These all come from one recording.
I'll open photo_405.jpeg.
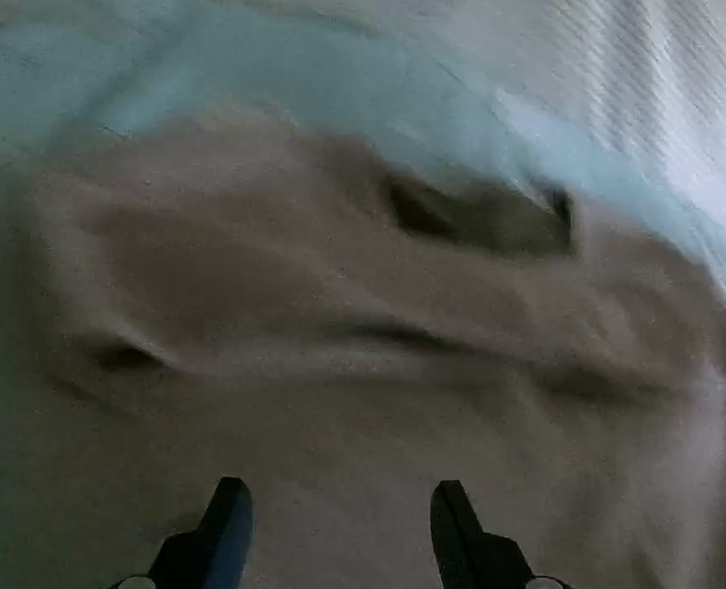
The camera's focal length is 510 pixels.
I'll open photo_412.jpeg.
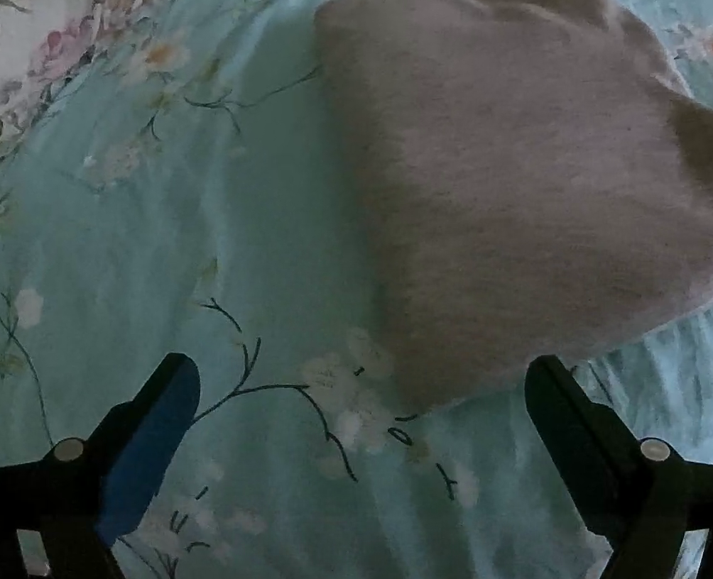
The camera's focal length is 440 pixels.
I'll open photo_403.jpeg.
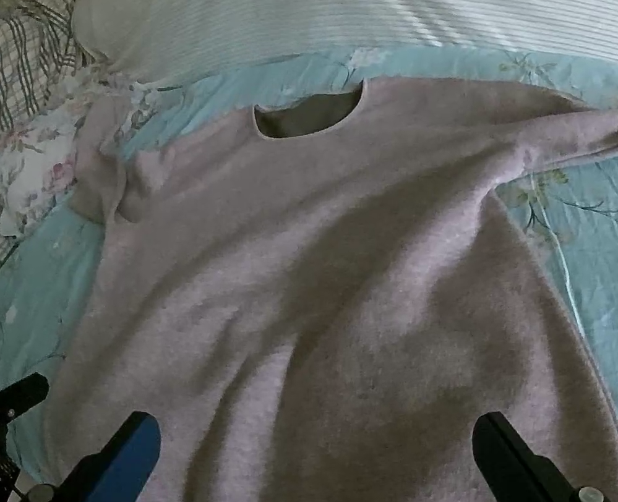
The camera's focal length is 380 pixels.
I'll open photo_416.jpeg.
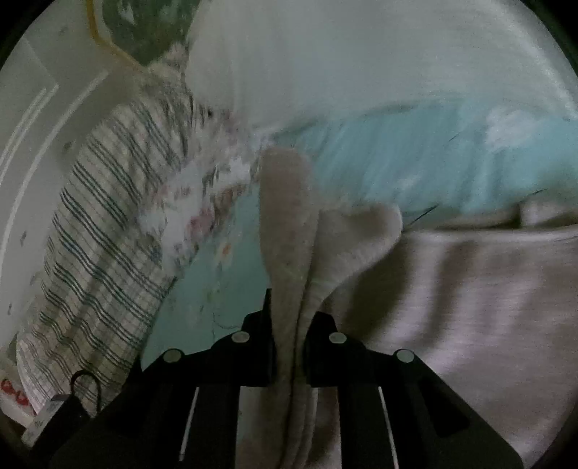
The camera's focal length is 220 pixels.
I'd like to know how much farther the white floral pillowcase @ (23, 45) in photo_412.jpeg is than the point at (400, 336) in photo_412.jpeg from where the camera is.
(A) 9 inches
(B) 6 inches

B

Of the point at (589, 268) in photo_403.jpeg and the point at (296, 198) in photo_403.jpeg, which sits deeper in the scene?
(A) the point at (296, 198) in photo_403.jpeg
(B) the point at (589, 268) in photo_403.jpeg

A

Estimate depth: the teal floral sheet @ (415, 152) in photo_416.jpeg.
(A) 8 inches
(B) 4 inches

A

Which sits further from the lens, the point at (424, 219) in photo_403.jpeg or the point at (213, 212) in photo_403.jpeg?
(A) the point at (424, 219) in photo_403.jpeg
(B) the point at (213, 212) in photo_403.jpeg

B

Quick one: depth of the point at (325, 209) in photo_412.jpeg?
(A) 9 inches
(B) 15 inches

A

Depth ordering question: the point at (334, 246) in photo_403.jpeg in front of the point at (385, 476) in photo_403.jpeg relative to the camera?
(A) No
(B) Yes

A

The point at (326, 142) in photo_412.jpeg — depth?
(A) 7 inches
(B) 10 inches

B

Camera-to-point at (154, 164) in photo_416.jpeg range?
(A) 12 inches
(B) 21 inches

B

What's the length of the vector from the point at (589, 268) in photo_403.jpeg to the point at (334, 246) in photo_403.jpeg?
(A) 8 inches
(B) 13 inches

A

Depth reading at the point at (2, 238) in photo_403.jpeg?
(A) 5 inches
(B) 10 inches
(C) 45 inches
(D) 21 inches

D

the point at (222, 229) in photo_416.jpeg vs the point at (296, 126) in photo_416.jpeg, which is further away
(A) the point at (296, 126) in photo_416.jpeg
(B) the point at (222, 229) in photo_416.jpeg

B

